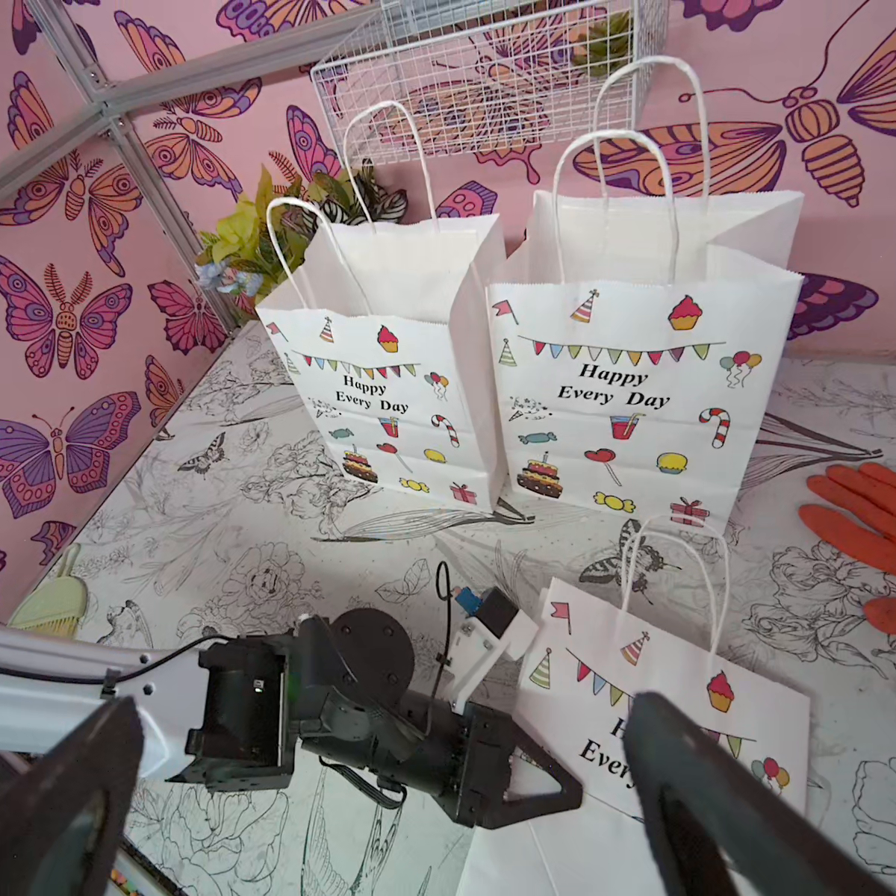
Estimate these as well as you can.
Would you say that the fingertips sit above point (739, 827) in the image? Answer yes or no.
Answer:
Yes.
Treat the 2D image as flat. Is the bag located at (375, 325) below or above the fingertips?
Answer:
Above.
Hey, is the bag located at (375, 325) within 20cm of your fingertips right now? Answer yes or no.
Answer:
No.
